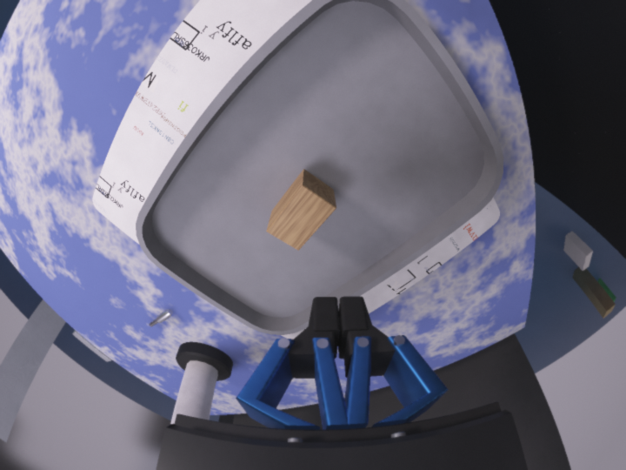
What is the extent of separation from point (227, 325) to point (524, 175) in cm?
37.5

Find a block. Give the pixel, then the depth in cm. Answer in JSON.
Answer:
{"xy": [302, 210], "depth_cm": 17.8}

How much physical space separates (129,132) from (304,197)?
161 millimetres

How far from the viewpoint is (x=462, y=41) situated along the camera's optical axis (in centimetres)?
13.8

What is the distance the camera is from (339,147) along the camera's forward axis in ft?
0.610

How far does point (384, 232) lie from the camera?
0.746ft

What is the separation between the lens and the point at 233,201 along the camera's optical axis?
210 millimetres

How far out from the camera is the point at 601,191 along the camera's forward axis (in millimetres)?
301

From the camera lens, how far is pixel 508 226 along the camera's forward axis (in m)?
0.228

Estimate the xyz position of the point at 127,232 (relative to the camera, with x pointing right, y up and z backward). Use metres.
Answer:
(-0.194, 0.002, -0.230)

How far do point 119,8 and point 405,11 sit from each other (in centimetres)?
21.5

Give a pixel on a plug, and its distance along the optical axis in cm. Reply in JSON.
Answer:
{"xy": [162, 317], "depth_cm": 29.0}

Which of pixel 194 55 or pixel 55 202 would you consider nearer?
pixel 194 55

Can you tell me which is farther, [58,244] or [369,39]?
[58,244]

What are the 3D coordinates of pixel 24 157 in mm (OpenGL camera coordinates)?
(-347, 93, -171)

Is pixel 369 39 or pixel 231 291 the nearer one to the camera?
pixel 369 39

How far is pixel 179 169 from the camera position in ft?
0.632

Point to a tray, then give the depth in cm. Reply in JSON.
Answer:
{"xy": [347, 130], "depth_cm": 17.9}

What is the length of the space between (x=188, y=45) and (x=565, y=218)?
2.027 metres

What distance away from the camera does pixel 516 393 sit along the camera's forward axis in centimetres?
34.3
